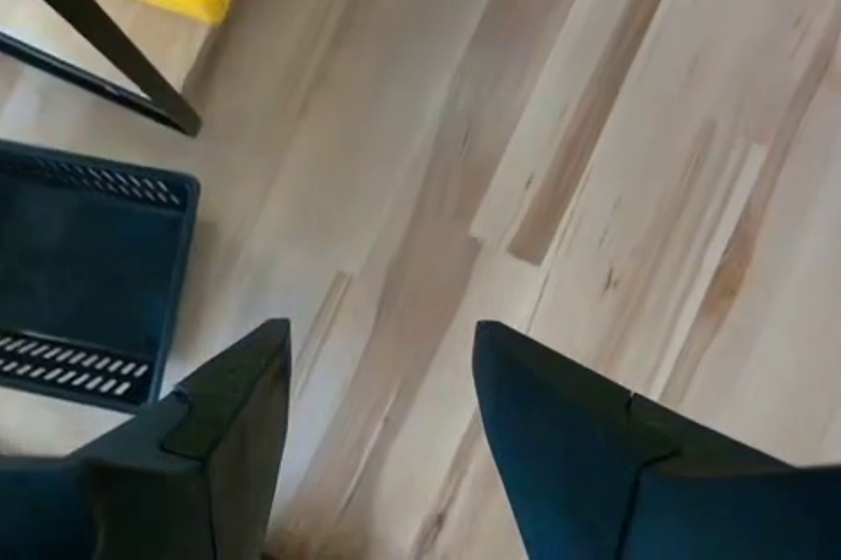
To center the gripper on the black basket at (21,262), go left or right? -> left
Along the tool's pointing axis, how far past the tip is the black basket in inches? Roughly is fine. Number only. -> 8
